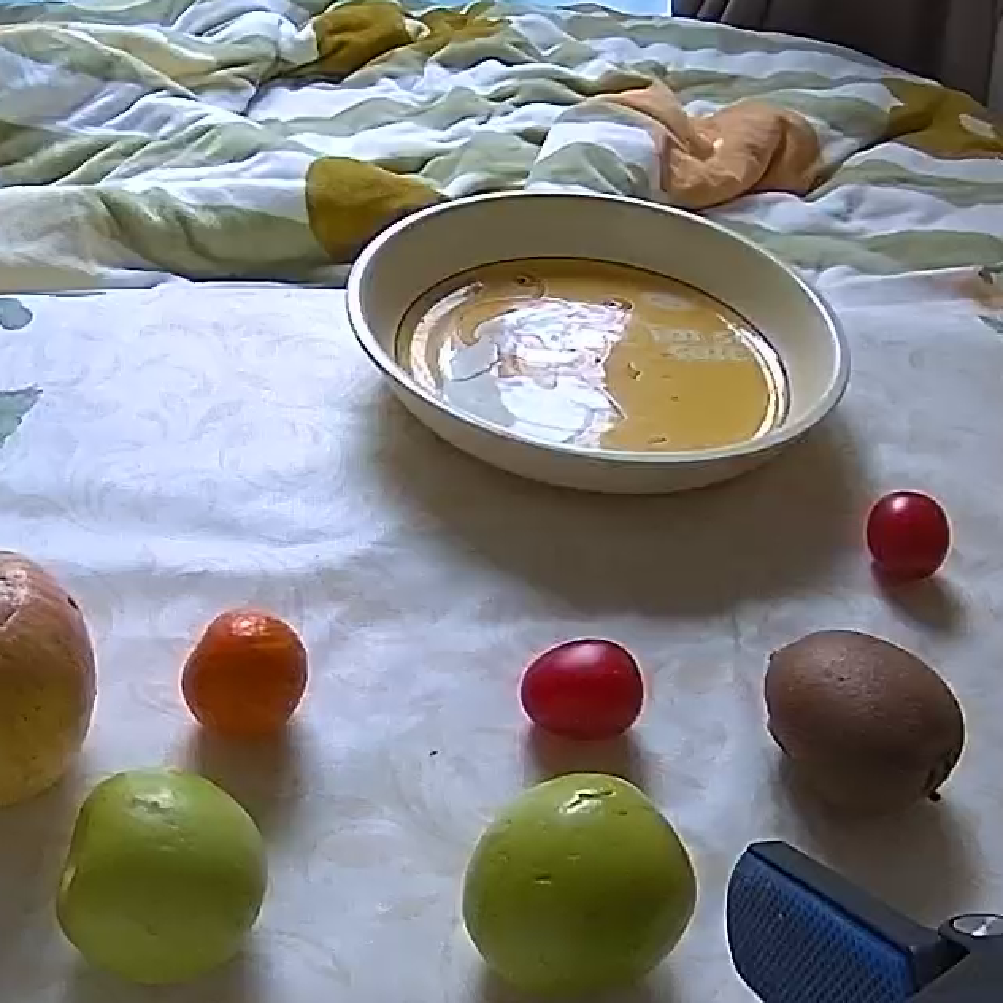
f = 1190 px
Which of the kiwi or the green apple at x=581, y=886 could be slid right, as the camera sees it, without getting any closer to the other?
Options: the kiwi | the green apple
the kiwi
In the camera view, does sliding the green apple away from the kiwi mean moving it right or left?
Options: right | left
left
